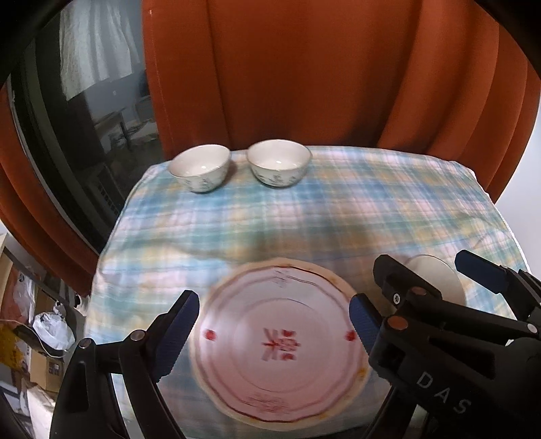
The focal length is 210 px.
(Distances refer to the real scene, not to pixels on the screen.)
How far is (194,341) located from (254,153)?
348mm

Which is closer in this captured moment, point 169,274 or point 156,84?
point 169,274

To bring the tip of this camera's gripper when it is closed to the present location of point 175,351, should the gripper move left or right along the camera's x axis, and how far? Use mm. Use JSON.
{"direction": "left", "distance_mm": 45}

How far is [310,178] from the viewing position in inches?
17.42

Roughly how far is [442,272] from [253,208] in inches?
13.36

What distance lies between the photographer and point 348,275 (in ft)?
0.966

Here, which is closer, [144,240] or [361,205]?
[144,240]

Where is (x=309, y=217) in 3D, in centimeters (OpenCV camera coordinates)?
(6.6, -3.2, 36.6)

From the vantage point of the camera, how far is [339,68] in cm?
34.3

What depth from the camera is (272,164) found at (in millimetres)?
425

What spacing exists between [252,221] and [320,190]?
0.159m

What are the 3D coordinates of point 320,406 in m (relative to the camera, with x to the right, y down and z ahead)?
(0.047, 0.169, 0.151)

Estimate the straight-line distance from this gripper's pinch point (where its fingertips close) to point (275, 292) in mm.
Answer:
116

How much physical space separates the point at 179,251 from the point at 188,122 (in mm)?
336

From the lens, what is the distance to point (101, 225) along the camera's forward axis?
100.7 cm

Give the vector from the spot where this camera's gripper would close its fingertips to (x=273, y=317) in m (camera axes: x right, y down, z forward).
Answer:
(0.001, 0.061, 0.101)

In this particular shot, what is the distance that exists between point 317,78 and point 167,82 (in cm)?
34.9

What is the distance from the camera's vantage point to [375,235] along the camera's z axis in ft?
1.122

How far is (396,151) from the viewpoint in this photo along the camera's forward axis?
52.1 centimetres

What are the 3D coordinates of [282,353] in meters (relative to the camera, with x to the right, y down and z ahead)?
(0.010, 0.130, 0.206)

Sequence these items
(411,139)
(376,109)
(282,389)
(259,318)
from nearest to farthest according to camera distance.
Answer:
(282,389)
(259,318)
(376,109)
(411,139)

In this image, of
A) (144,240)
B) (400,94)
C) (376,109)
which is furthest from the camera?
(376,109)

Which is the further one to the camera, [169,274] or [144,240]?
[144,240]

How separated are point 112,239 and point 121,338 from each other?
211 mm

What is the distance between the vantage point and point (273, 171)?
1.123 ft

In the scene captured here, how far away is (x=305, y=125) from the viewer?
19.02 inches

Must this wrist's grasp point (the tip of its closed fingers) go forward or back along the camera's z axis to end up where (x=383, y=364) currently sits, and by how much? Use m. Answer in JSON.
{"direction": "back", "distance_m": 0.073}
